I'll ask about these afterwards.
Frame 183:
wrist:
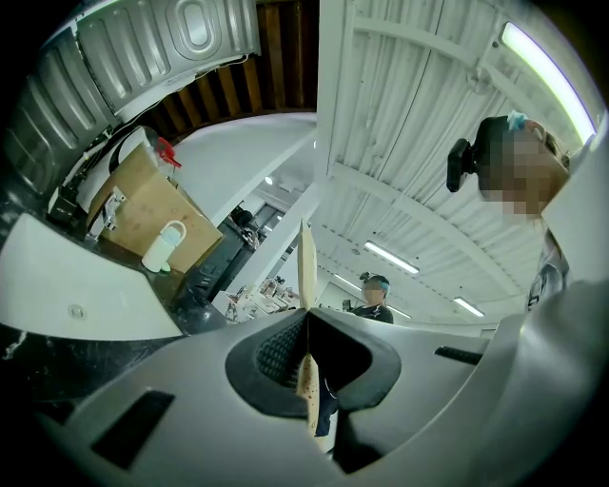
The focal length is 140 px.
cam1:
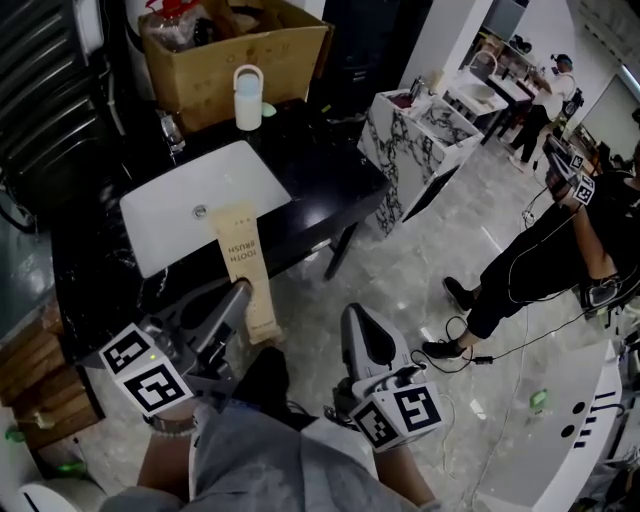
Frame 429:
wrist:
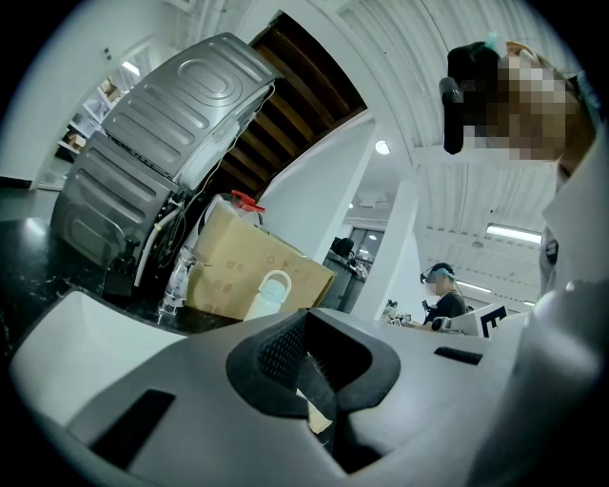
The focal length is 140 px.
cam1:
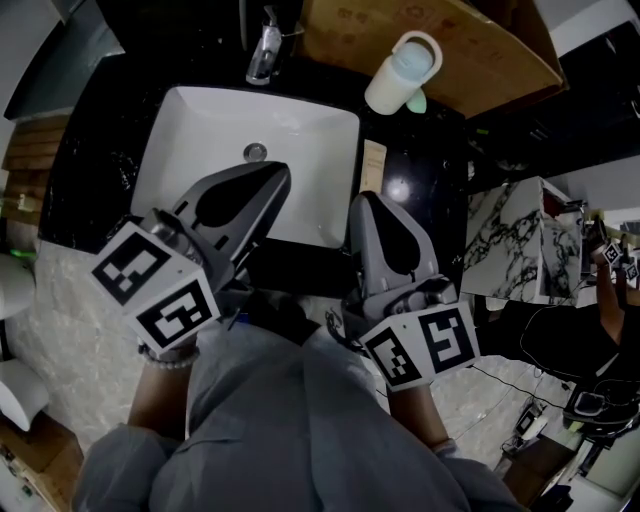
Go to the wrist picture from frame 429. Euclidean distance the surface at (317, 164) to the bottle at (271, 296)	5.2ft.
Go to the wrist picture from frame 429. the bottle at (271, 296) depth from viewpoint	1.4ft.
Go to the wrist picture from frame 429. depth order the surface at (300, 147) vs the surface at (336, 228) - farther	The surface at (300, 147).
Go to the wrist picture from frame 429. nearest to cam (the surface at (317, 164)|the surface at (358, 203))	The surface at (317, 164).
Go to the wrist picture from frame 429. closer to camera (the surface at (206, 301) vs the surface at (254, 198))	The surface at (206, 301).
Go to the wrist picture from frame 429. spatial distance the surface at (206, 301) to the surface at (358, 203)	23.5ft.
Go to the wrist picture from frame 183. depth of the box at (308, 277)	0.4ft.
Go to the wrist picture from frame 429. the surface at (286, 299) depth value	1.8ft.
